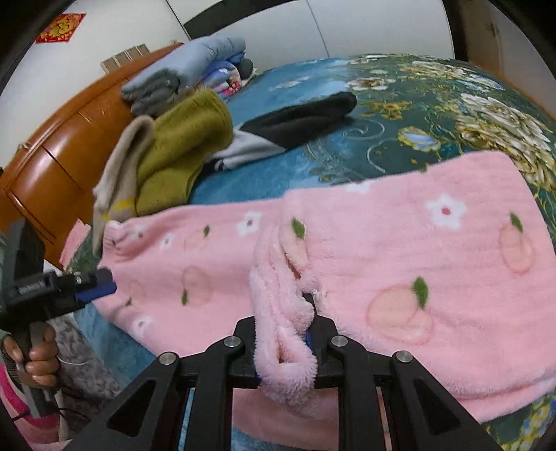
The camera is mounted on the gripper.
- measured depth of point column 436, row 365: 8.1 centimetres
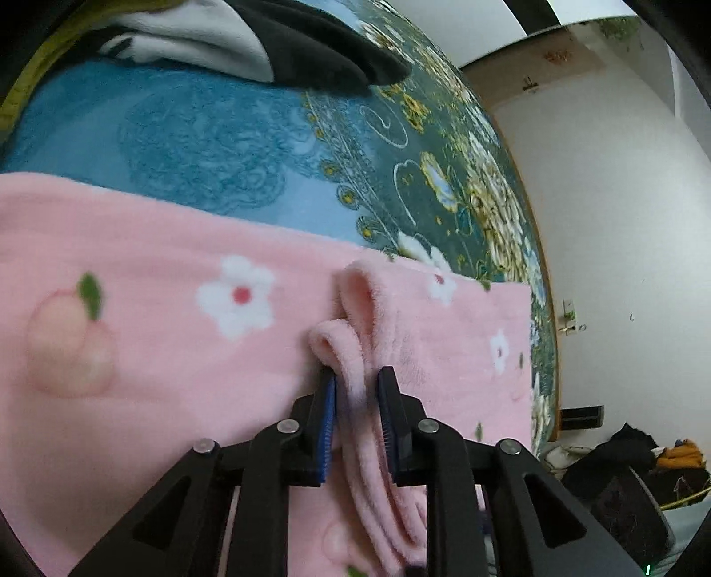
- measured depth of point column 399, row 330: 14.2 centimetres
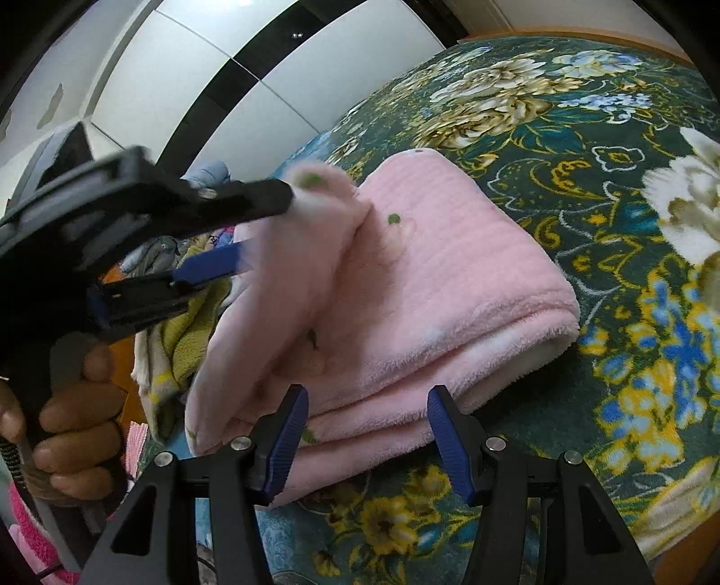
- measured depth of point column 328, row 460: 15.3 centimetres
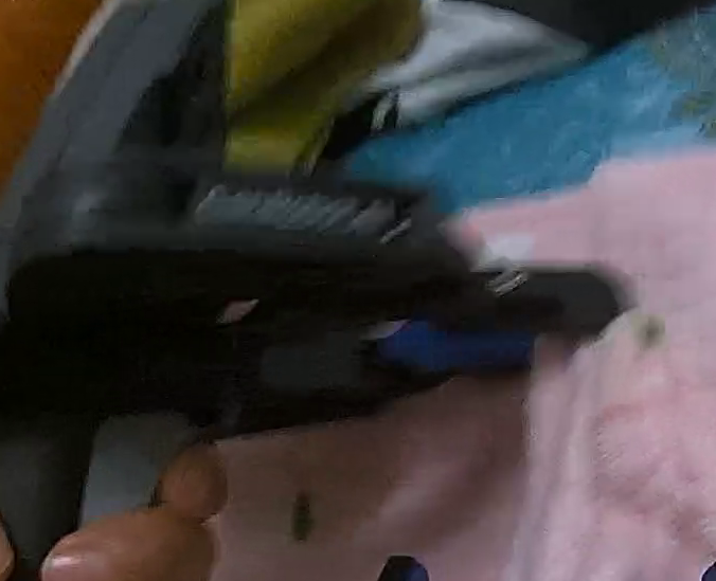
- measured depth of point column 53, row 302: 10.8 centimetres
